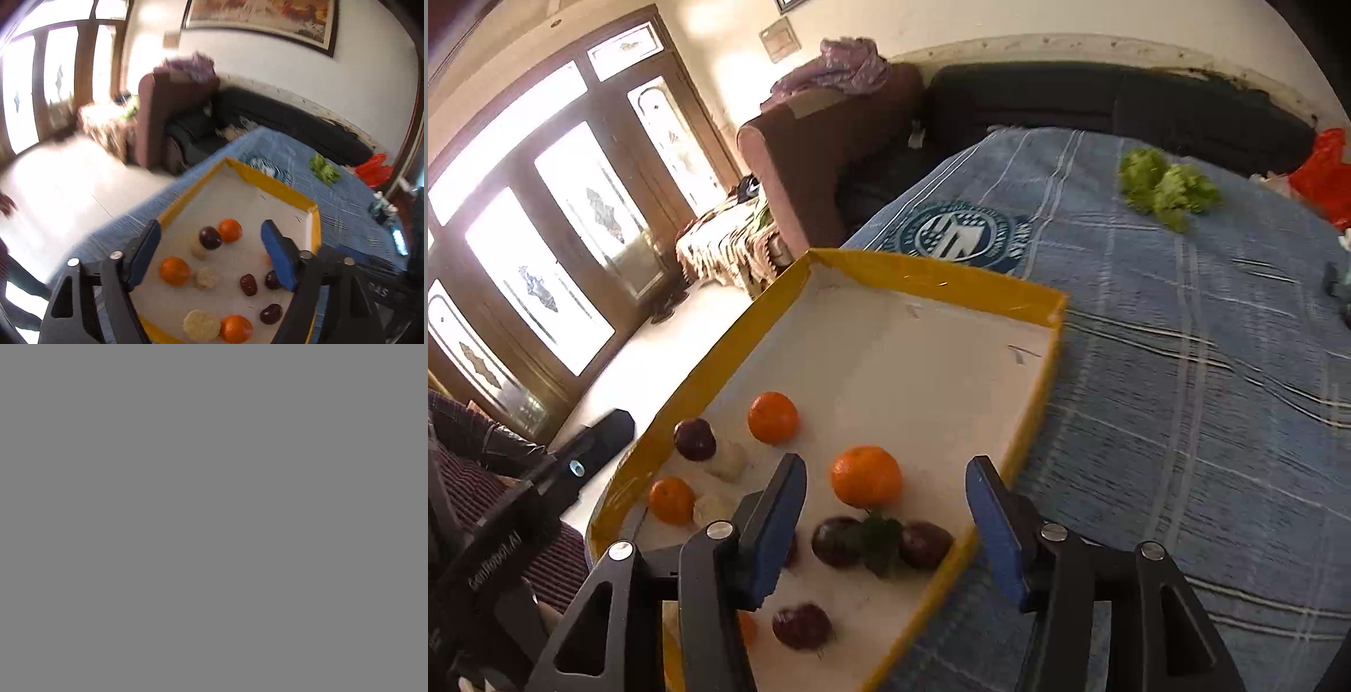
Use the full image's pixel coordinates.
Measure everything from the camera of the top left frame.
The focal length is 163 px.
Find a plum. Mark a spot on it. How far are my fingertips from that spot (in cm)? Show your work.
Where the fingertips would meet: at (210, 220), depth ≈ 13.1 cm
Plum: at (210, 237), depth ≈ 17.1 cm
Ahead = object depth - fingertip depth = 17.1 - 13.1 = 4.0 cm
Right of the fingertips ≈ -0.1 cm
Down from the fingertips ≈ 3.1 cm
Straight-line distance = √(ahead² + right² + down²) = √(4.0² + (-0.1)² + 3.1²) = 5.1 cm
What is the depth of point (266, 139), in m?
0.588
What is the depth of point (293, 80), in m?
1.311
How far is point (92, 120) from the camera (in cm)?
154.7
